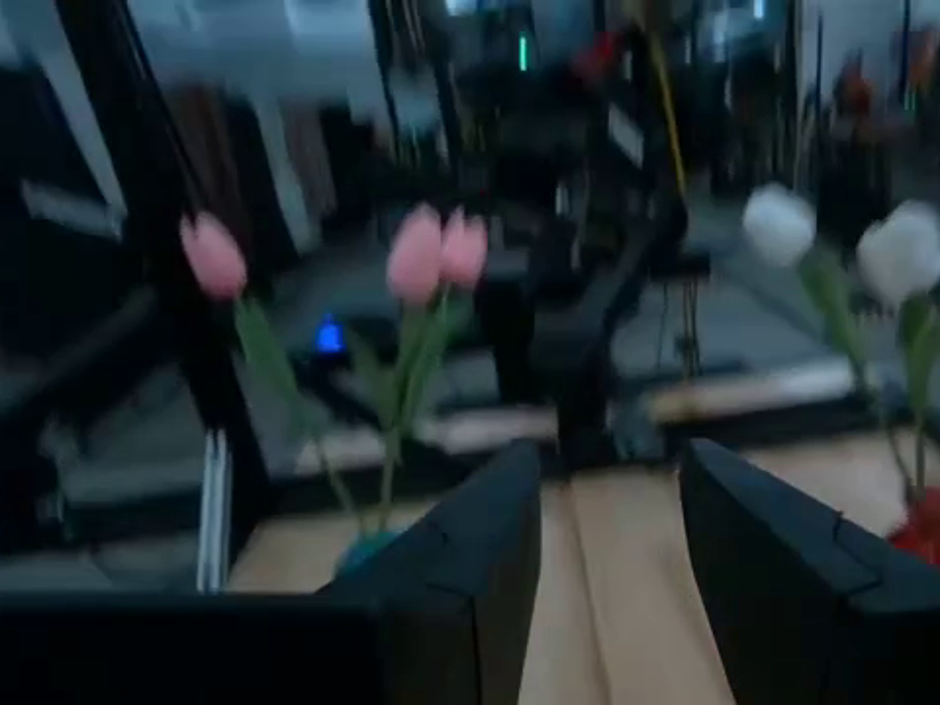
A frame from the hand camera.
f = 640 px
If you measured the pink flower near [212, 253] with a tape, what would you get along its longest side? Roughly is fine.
6 centimeters
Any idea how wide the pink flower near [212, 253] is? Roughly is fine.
3 centimeters
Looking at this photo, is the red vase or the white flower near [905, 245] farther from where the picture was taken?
the red vase
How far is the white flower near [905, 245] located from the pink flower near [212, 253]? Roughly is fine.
42 centimeters
